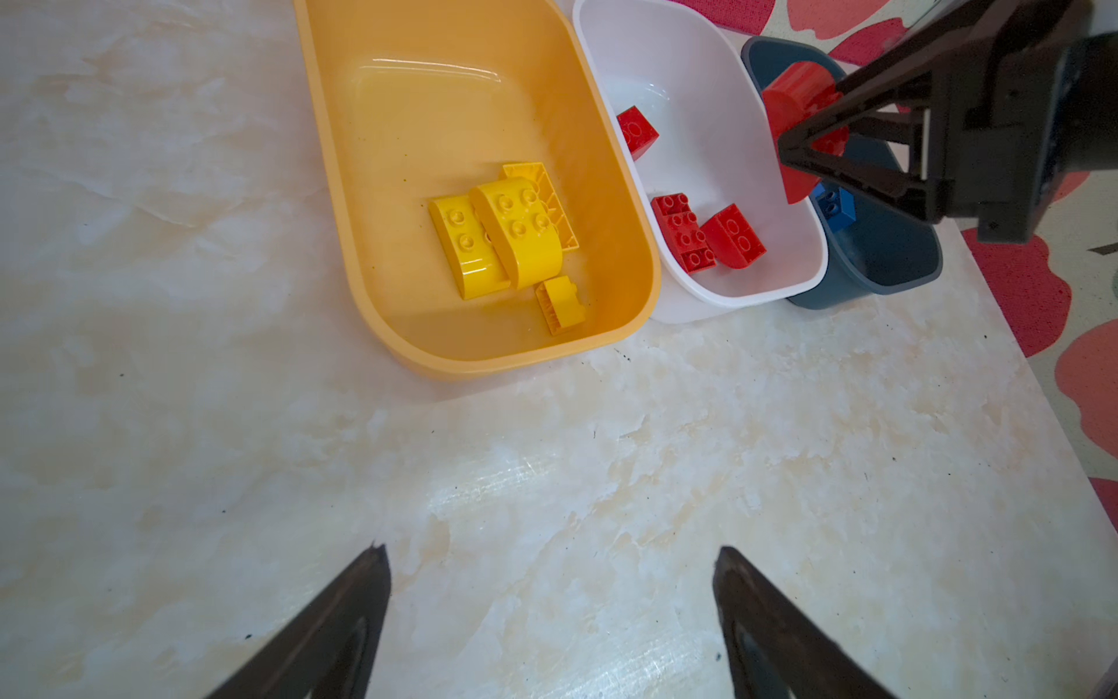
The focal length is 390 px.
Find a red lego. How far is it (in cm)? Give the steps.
Pixel: (685, 239)
Endpoints: (664, 196), (701, 269)
Span in pixels = √((701 - 664)² + (269 - 196)²) = 82 px
Actual span ≈ 6.2 cm
Distance from the camera = focal length × actual span / span in pixels = 390 × 6.2 / 82 = 29.5 cm
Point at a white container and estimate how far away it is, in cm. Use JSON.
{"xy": [665, 64], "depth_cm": 35.6}
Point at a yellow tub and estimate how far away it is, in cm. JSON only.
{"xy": [452, 88], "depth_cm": 28.9}
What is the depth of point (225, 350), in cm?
19.4
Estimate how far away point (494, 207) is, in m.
0.221
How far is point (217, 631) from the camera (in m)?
0.164
